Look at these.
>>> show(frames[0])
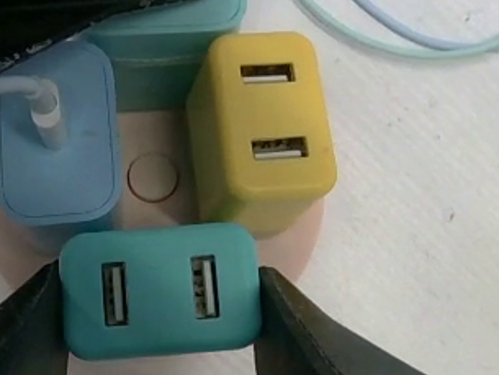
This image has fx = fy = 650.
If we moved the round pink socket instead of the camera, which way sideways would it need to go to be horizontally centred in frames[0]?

right

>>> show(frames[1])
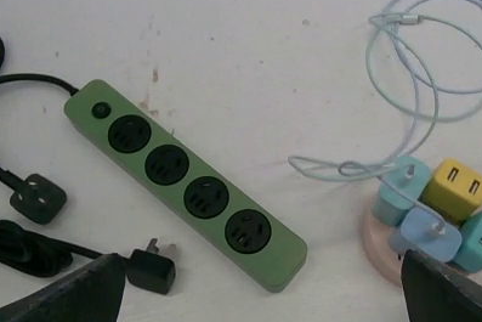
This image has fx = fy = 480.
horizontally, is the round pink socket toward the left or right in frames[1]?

right

